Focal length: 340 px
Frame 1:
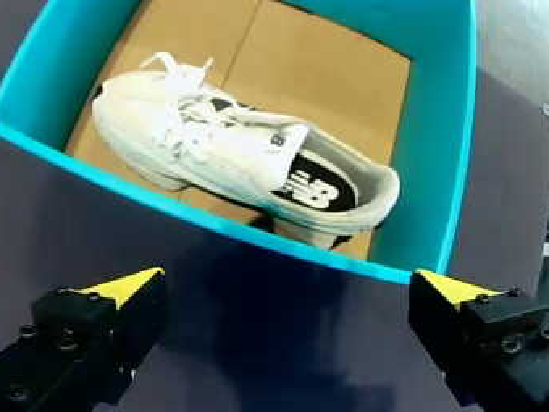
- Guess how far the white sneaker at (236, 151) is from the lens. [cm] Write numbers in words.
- twenty-four centimetres
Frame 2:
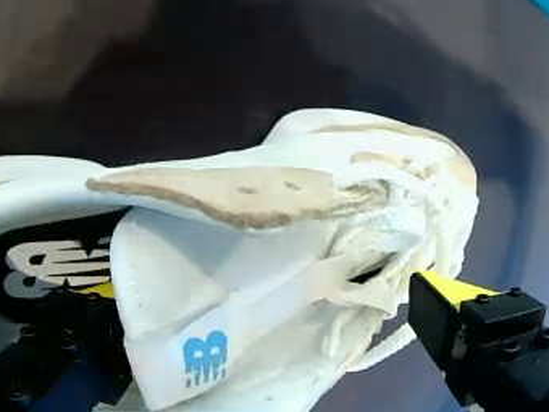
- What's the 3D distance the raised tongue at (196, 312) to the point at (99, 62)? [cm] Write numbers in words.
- thirteen centimetres
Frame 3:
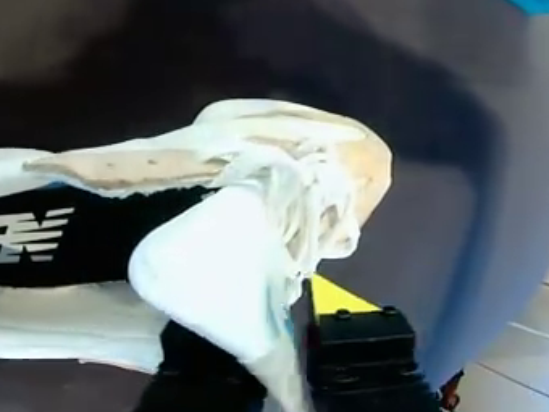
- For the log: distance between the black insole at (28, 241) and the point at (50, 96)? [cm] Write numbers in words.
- eight centimetres
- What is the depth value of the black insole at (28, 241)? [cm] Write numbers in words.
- fourteen centimetres
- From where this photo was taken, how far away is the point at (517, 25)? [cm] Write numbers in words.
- thirty-nine centimetres
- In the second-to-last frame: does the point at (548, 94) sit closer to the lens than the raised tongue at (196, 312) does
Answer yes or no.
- no
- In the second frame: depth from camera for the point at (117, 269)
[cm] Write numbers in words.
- seven centimetres
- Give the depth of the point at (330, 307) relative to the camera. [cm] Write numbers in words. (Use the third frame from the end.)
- thirty-six centimetres
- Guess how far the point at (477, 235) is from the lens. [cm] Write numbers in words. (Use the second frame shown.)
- thirty centimetres
